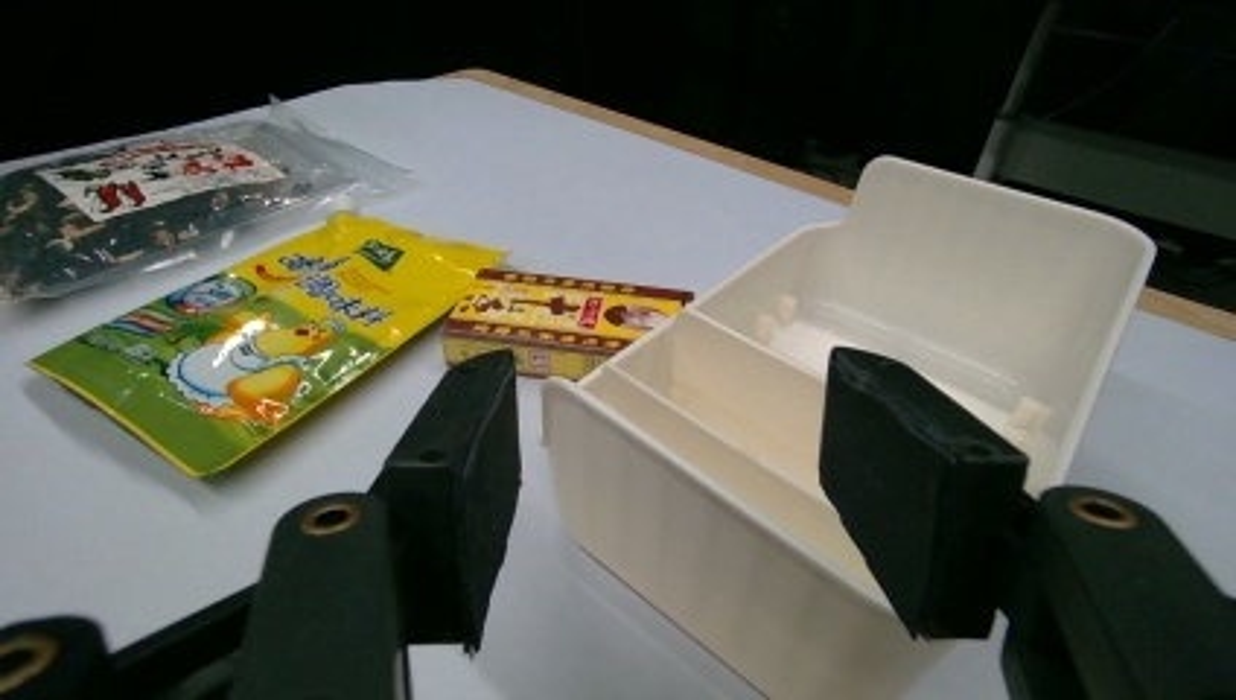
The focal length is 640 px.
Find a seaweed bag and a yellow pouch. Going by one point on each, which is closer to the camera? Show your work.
Seaweed bag: at (144, 188), depth ≈ 41.3 cm
Yellow pouch: at (263, 342), depth ≈ 30.8 cm
Compare the depths: 30.8 < 41.3
Closer: yellow pouch
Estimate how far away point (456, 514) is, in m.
0.070
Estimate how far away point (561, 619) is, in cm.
22.2
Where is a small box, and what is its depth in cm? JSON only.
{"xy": [564, 316], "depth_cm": 32.2}
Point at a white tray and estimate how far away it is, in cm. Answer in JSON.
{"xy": [701, 494], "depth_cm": 15.7}
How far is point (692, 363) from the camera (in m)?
0.267
